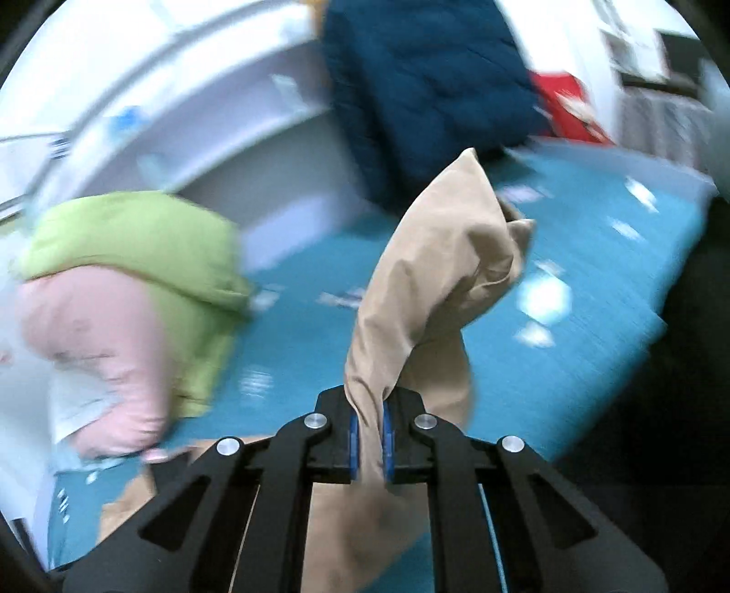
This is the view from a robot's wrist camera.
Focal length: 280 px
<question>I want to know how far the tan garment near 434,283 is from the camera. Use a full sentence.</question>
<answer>In this image, the depth of the tan garment near 434,283 is roughly 9.9 cm.</answer>
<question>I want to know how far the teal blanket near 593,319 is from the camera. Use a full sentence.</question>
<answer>In this image, the depth of the teal blanket near 593,319 is roughly 27.4 cm.</answer>
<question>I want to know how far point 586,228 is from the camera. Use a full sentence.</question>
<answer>In this image, the depth of point 586,228 is roughly 41.5 cm.</answer>
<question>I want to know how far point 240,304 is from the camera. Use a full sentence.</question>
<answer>In this image, the depth of point 240,304 is roughly 59.8 cm.</answer>
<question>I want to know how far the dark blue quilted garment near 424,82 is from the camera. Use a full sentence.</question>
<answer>In this image, the depth of the dark blue quilted garment near 424,82 is roughly 50.7 cm.</answer>
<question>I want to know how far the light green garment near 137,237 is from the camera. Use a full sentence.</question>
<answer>In this image, the depth of the light green garment near 137,237 is roughly 41.2 cm.</answer>
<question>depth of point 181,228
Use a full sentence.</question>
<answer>The distance from the camera to point 181,228 comes out to 49.8 cm.</answer>
